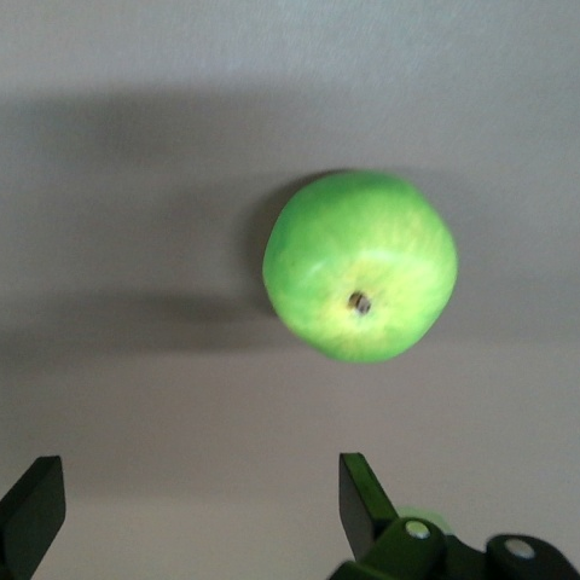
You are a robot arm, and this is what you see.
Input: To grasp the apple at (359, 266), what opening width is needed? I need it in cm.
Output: I'd say 7.7 centimetres.
